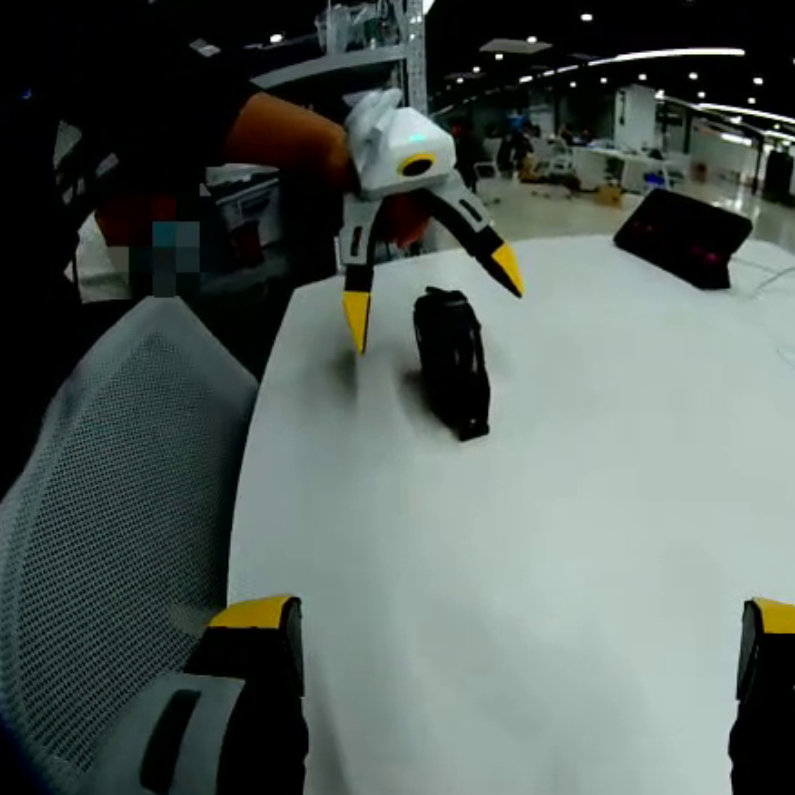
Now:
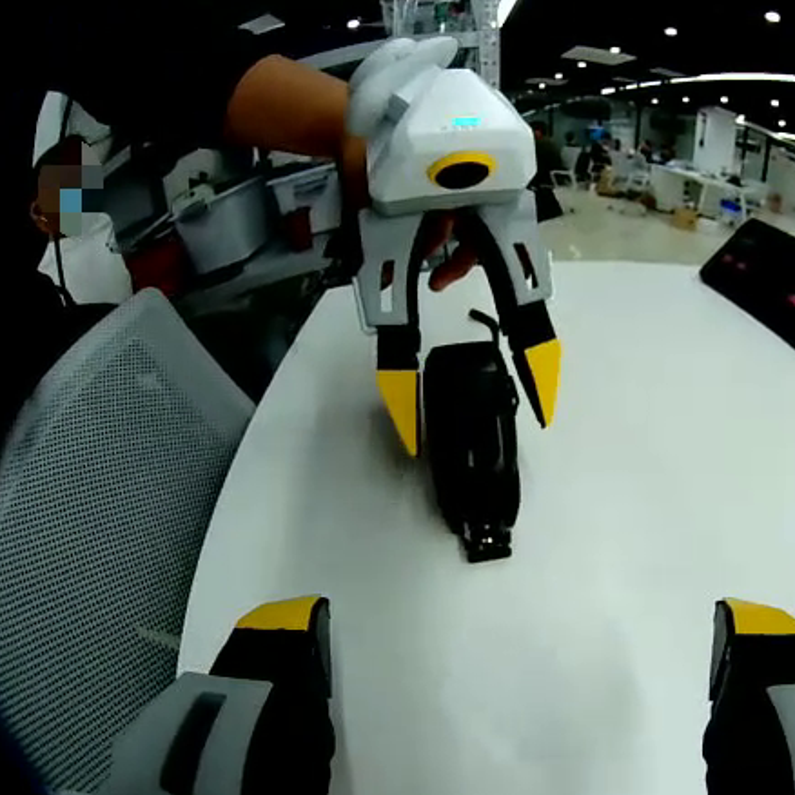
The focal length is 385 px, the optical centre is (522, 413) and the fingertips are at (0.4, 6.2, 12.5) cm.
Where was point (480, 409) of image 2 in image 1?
[459, 322]
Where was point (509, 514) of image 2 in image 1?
[485, 402]
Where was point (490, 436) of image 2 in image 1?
[468, 342]
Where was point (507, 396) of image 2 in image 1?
[474, 319]
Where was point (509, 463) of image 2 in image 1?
[481, 369]
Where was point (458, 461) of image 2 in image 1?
[446, 363]
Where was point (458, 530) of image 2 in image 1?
[447, 420]
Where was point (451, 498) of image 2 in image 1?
[443, 396]
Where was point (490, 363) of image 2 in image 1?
[459, 300]
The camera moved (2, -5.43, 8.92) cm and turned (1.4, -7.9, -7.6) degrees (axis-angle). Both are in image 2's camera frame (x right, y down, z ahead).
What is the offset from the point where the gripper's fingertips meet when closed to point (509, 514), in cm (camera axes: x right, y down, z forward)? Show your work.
Same point in image 1: (485, 402)
Lens distortion: small
Without the rotation = (485, 402) rotated by (-1.4, 7.9, 7.6) degrees = (539, 410)
Parallax in y = 410 - 514 = -104 px
Pixels from centre = 410 - 413 = -3 px
Depth = (focal length * move down - pixels from centre * move ahead) / parallax = (385 * (-5.43) - (-3) * 8.92) / (-104) = (-2090.55 - (-26.76)) / (-104) = -2063.79 / (-104) = 19.8 cm
Right of the camera = (x - centre x) * depth / focal length = (509 - 522) * 19.8 / 385 = -0.7 cm
Down from the camera = (y - centre y) * depth / focal length = (514 - 413) * 19.8 / 385 = 5.2 cm
Offset = (right, down, depth) - fingertips = (-0.7, 5.2, 19.8) - (0.4, 6.2, 12.5) = (-1.1, -1.0, 7.3) cm
Between the fingers? no
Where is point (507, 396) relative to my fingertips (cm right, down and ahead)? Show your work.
Same point in image 1: (474, 319)
Lens distortion: small
Without the rotation = (474, 319) rotated by (-1.4, 7.9, 7.6) degrees = (539, 327)
Parallax in y = 327 - 396 = -69 px
Pixels from centre = 327 - 413 = -86 px
Depth = (focal length * move down - pixels from centre * move ahead) / parallax = (385 * (-5.43) - (-86) * 8.92) / (-69) = (-2090.55 - (-767.12)) / (-69) = -1323.43 / (-69) = 19.2 cm
Right of the camera = (x - centre x) * depth / focal length = (507 - 522) * 19.2 / 385 = -0.7 cm
Down from the camera = (y - centre y) * depth / focal length = (396 - 413) * 19.2 / 385 = -0.8 cm
Offset = (right, down, depth) - fingertips = (-0.7, -0.8, 19.2) - (0.4, 6.2, 12.5) = (-1.1, -7.0, 6.7) cm
Between the fingers? no
